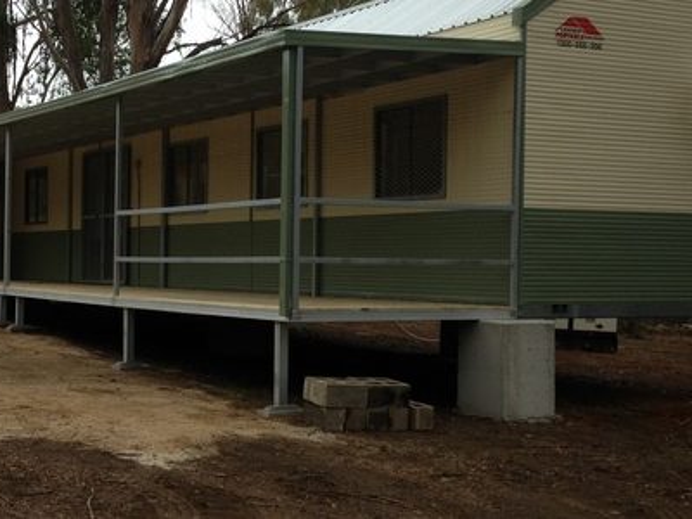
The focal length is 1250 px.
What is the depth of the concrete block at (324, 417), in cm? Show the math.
Edges: (305, 416), (347, 419)
True size: about 30.3 cm
Apparent size = sqrt((347 - 305)^2 + (419 - 416)^2) = 42 px
Distance = focal length * true size / apparent size = 1250 * 30.3 / 42 = 901.8 cm
